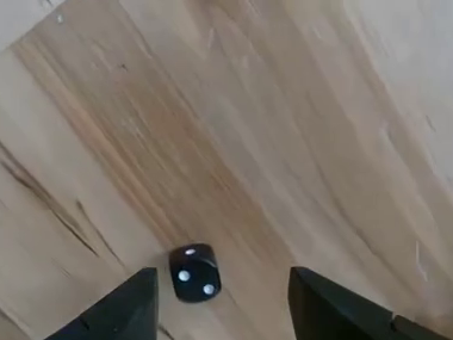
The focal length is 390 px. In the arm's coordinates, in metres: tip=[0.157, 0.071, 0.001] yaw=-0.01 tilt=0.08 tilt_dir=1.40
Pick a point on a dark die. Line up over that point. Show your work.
Dark die: pixel (194, 273)
Spot straight below the gripper: (224, 255)
Error right in the picture ≈ -0.010 m
Error up in the picture ≈ -0.001 m
Picture right, in the arm's axes = (cos(yaw), sin(yaw)) = (cos(-0.01), sin(-0.01)) = (1.000, -0.010)
Picture up, in the arm's axes = (-sin(yaw), cos(yaw)) = (0.010, 1.000)
Move = error right × picture right + error up × picture up = -0.010 × (1.000, -0.010) + (-0.001) × (0.010, 1.000) = (-0.010, -0.001) m
Goal = tip + move = (0.157, 0.071) + (-0.010, -0.001) = (0.147, 0.070) m
Length of the move = √((-0.010)² + (-0.001)²) = 0.010 m
Lined up before moving (within 0.02 m)? 0.010 < 0.02, so yes
